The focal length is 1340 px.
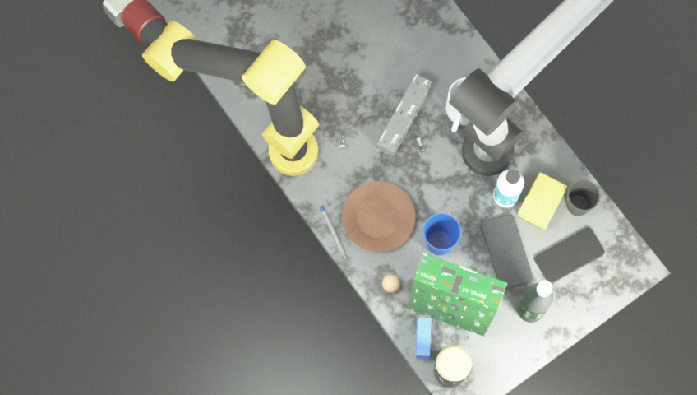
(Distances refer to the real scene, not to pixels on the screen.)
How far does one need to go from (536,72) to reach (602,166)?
145.7 centimetres

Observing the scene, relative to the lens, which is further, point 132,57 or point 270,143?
point 132,57

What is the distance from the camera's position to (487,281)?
104.91 inches

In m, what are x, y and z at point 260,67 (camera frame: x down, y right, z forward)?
(-0.247, -0.167, 2.566)

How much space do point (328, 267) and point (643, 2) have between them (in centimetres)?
126.6

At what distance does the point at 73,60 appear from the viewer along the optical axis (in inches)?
160.32

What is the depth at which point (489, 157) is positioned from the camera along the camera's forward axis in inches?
117.56

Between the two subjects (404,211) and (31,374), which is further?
(31,374)

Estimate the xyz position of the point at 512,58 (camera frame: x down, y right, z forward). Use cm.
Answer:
(-26.5, 31.2, 256.1)

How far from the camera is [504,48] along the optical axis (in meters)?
4.075

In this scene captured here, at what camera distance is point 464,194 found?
3.031 meters

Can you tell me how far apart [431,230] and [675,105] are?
1351 mm

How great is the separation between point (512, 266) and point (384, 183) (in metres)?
0.339

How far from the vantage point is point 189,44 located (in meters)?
2.713

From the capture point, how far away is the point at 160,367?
382.0cm

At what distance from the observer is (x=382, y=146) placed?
302.5cm

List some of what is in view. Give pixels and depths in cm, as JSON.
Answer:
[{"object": "box", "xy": [455, 295], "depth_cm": 265.8}, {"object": "ball", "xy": [391, 283], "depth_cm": 293.7}]

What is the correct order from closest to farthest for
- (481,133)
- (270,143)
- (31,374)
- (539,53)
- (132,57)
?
(539,53)
(481,133)
(270,143)
(31,374)
(132,57)
